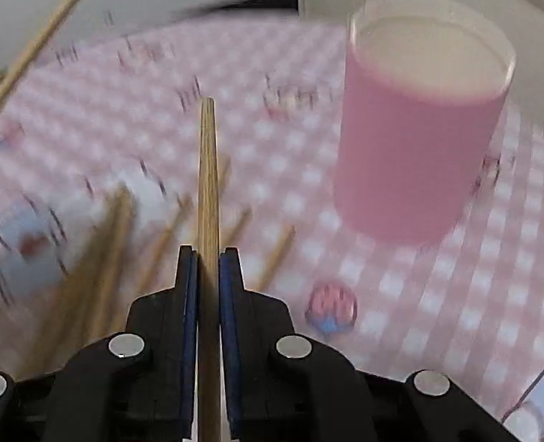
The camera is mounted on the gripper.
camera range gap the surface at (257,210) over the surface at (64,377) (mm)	191
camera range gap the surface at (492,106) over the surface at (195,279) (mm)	56
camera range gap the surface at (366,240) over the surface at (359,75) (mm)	72
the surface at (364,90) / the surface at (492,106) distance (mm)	56
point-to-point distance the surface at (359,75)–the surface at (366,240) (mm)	102
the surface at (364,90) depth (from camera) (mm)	177
